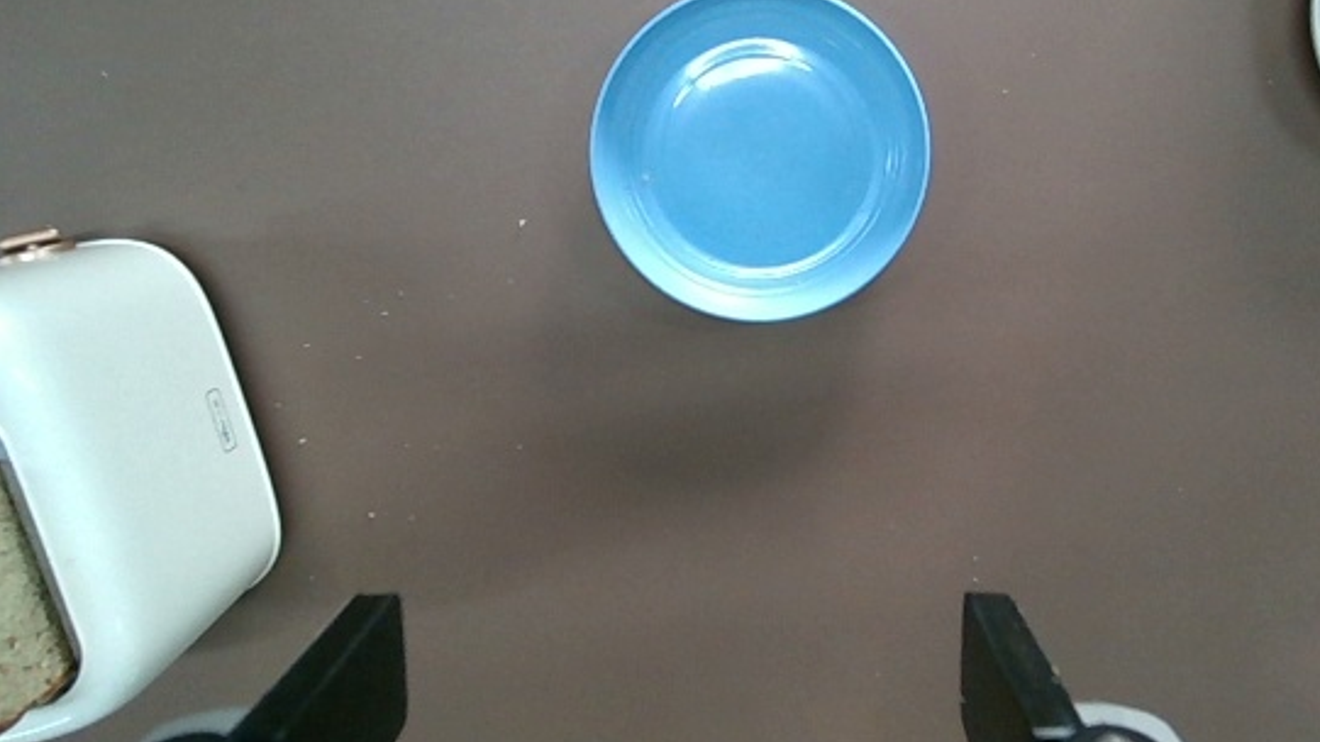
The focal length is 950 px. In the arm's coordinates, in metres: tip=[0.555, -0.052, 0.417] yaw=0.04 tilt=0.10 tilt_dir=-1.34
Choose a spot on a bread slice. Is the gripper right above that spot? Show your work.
Bread slice: pixel (15, 652)
Where the gripper would land: (716, 227)
Offset right in the image ≈ -0.316 m
Offset up in the image ≈ -0.154 m
Image right, in the arm's axes = (cos(yaw), sin(yaw)) = (cos(0.04), sin(0.04)) = (0.999, 0.040)
Image up, in the arm's axes = (-sin(yaw), cos(yaw)) = (-0.040, 0.999)
Move = offset right * image right + offset up * image up = -0.316 * (0.999, 0.040) + (-0.154) * (-0.040, 0.999) = (-0.310, -0.166) m
Goal = tip + move = (0.555, -0.052) + (-0.310, -0.166) = (0.245, -0.218) m
Length of the move = sqrt((-0.310)^2 + (-0.166)^2) = 0.352 m
Lined up (within 0.02 m)? 0.352 >= 0.02, so no
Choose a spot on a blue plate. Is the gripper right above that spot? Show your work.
Blue plate: pixel (757, 152)
Where the gripper would land: (716, 227)
Offset right in the image ≈ 0.026 m
Offset up in the image ≈ 0.045 m
Image right, in the arm's axes = (cos(yaw), sin(yaw)) = (cos(0.04), sin(0.04)) = (0.999, 0.040)
Image up, in the arm's axes = (-sin(yaw), cos(yaw)) = (-0.040, 0.999)
Move = offset right * image right + offset up * image up = 0.026 * (0.999, 0.040) + 0.045 * (-0.040, 0.999) = (0.024, 0.046) m
Goal = tip + move = (0.555, -0.052) + (0.024, 0.046) = (0.579, -0.006) m
Length of the move = sqrt(0.024^2 + 0.046^2) = 0.052 m
Lined up (within 0.02 m)? 0.052 >= 0.02, so no
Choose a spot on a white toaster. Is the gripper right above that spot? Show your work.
White toaster: pixel (96, 372)
Where the gripper would land: (716, 227)
Offset right in the image ≈ -0.304 m
Offset up in the image ≈ -0.043 m
Image right, in the arm's axes = (cos(yaw), sin(yaw)) = (cos(0.04), sin(0.04)) = (0.999, 0.040)
Image up, in the arm's axes = (-sin(yaw), cos(yaw)) = (-0.040, 0.999)
Move = offset right * image right + offset up * image up = -0.304 * (0.999, 0.040) + (-0.043) * (-0.040, 0.999) = (-0.302, -0.055) m
Goal = tip + move = (0.555, -0.052) + (-0.302, -0.055) = (0.253, -0.107) m
Length of the move = sqrt((-0.302)^2 + (-0.055)^2) = 0.307 m
Lined up (within 0.02 m)? 0.307 >= 0.02, so no
